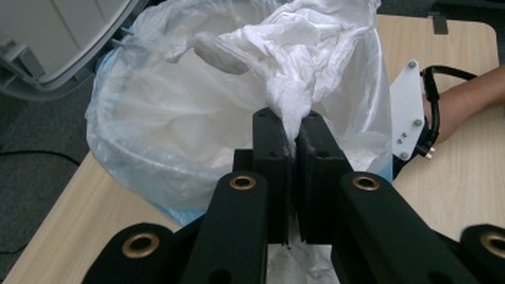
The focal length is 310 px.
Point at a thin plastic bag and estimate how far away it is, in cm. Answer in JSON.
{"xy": [233, 51], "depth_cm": 12.9}
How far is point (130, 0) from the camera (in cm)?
26.4
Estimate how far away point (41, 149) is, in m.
1.406
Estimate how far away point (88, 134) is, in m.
0.225
